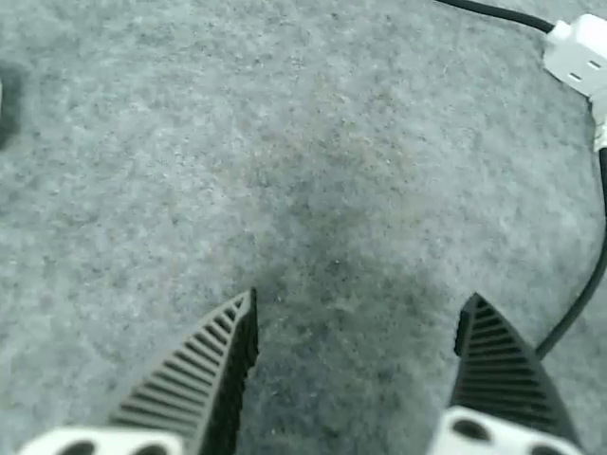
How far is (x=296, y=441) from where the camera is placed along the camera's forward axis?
0.458ft

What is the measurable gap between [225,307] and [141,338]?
42 mm

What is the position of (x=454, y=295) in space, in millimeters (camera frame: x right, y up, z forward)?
(62, -27, 173)

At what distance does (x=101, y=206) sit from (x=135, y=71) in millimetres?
56

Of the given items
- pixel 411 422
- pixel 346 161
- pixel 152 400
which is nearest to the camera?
pixel 152 400

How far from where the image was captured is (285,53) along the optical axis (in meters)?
0.19

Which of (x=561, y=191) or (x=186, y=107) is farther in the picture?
(x=561, y=191)

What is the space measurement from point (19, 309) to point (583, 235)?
232mm

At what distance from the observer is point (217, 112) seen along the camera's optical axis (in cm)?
16.9

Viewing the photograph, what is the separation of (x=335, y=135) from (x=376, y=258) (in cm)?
5.5

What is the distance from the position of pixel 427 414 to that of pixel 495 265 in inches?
2.73

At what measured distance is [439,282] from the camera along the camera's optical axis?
0.17m

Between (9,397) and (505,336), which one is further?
(9,397)

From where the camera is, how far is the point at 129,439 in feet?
0.23

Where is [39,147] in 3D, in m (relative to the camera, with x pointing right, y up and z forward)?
(-0.089, 0.027, 0.145)

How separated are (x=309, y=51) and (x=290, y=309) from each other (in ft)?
0.38

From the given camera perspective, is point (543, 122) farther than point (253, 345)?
Yes

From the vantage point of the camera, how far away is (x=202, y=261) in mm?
149

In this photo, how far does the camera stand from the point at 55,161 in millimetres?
146

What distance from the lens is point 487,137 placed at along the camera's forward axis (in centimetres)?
20.6

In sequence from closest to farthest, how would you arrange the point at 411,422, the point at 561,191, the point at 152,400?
the point at 152,400 < the point at 411,422 < the point at 561,191

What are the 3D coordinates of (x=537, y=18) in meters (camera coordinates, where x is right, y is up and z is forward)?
(0.129, 0.115, 0.234)

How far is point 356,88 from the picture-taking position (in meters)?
0.19
